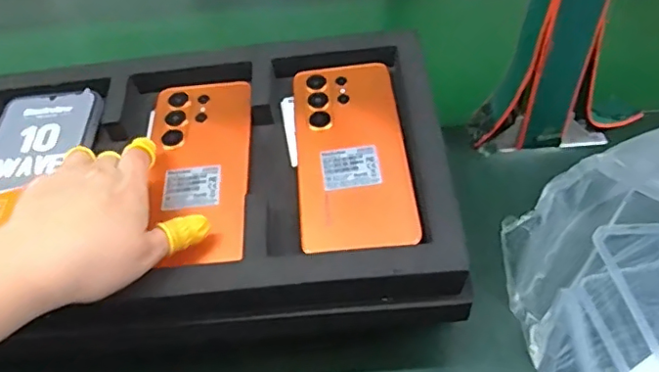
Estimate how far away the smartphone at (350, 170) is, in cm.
40.1
